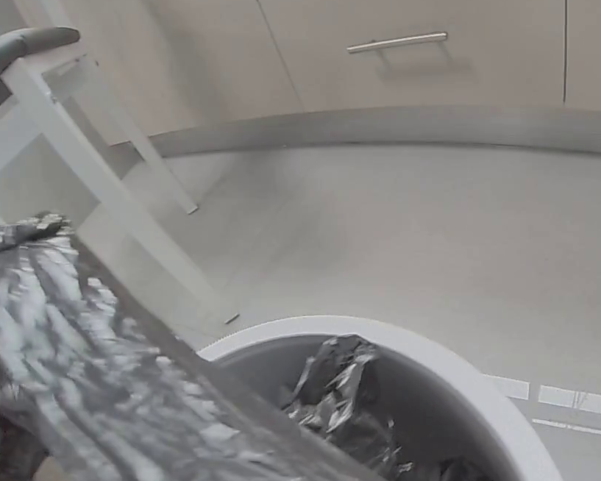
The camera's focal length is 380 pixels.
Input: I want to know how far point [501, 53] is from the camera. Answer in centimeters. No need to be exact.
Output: It's 44 centimeters away.
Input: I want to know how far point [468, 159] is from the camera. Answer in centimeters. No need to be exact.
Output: I'd estimate 61 centimeters.
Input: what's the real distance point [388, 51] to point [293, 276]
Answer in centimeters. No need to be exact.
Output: About 36 centimeters apart.
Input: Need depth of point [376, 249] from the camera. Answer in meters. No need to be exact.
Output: It's about 0.55 meters away.
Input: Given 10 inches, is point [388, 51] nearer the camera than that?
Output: no
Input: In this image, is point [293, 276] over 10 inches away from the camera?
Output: yes
